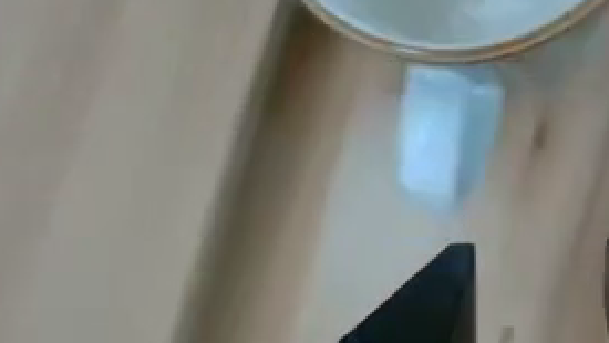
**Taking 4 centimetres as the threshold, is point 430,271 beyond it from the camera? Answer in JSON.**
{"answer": true}

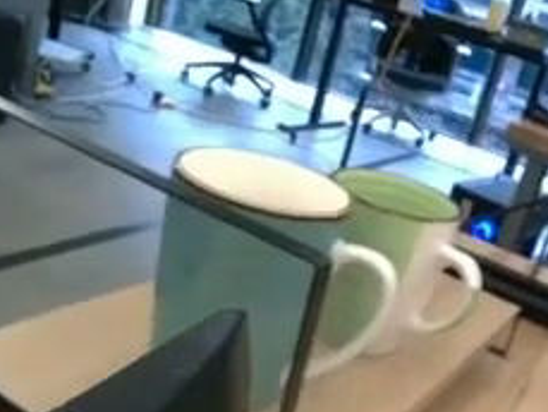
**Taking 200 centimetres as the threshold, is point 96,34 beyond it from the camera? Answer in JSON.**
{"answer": true}

